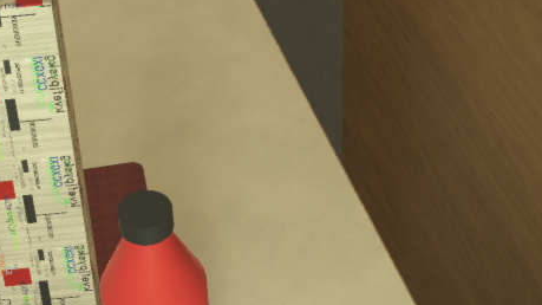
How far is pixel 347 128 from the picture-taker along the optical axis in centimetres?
180.4

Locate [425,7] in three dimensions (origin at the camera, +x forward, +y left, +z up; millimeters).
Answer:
(1439, -146, 137)

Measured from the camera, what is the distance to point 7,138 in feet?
2.804

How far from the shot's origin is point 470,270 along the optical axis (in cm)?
148.7

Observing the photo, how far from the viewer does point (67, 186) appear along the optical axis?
2.900 feet

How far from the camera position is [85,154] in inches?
44.72

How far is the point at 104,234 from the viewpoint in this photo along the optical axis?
3.513ft

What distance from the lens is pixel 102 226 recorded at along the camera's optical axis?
107.7 cm

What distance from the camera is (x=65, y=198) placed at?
35.04 inches

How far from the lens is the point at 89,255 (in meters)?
0.926
